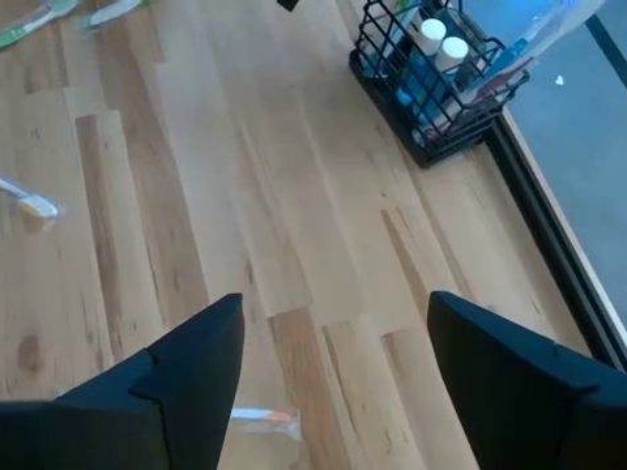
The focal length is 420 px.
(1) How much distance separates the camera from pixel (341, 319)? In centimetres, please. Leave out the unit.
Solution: 38.0
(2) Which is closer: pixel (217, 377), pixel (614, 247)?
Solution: pixel (217, 377)
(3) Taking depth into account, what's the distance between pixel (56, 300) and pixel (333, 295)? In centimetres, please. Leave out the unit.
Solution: 24.3
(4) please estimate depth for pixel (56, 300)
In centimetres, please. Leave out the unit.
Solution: 36.0
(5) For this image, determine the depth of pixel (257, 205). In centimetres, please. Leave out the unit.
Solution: 40.9
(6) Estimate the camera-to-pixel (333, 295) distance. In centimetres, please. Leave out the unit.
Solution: 38.7
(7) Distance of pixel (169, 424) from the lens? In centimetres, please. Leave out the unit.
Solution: 6.0
